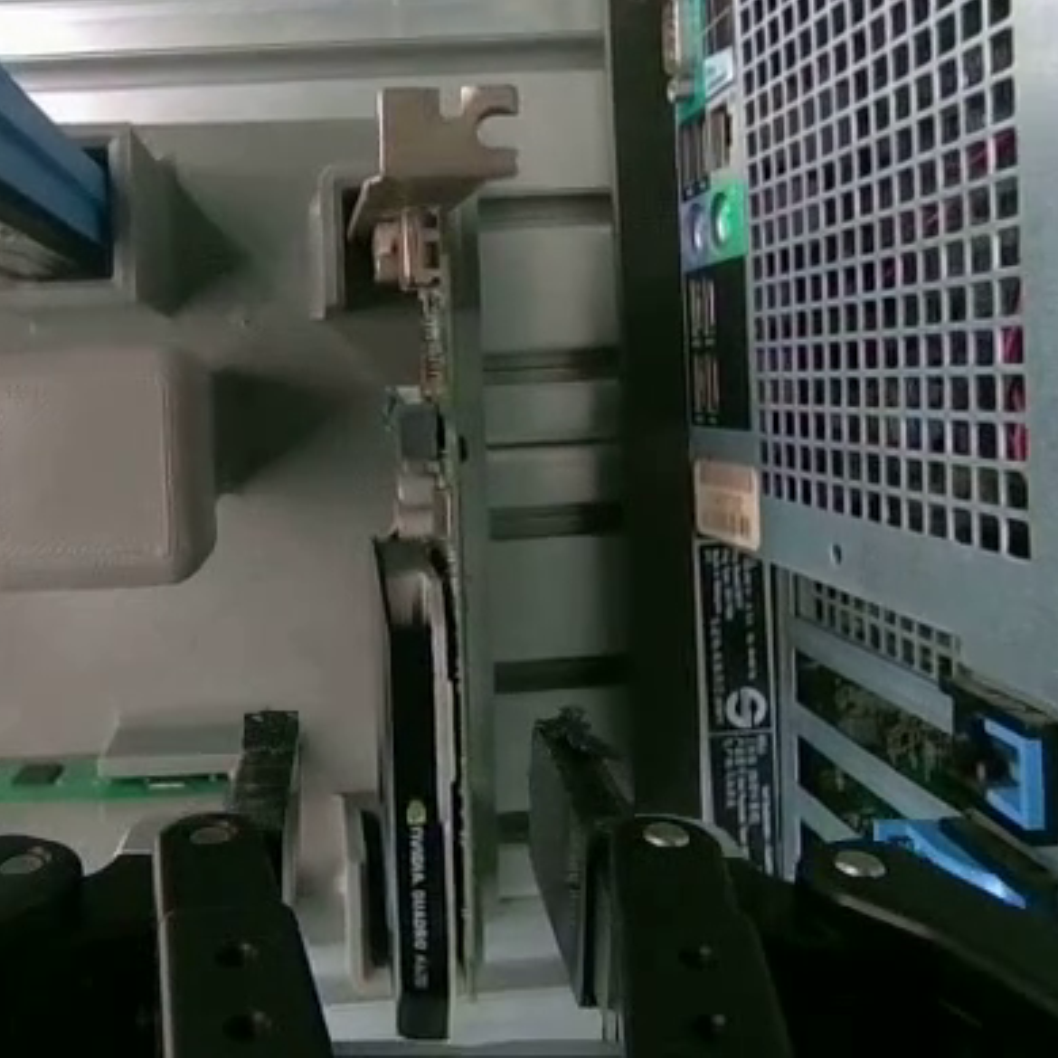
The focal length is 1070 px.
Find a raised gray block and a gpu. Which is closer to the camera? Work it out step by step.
Raised gray block: at (82, 470), depth: about 12.7 cm
Gpu: at (419, 842), depth: about 19.5 cm
Compare the depths: 12.7 < 19.5
Closer: raised gray block
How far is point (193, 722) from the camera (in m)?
0.269
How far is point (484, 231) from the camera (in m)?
0.274
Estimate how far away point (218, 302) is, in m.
0.267
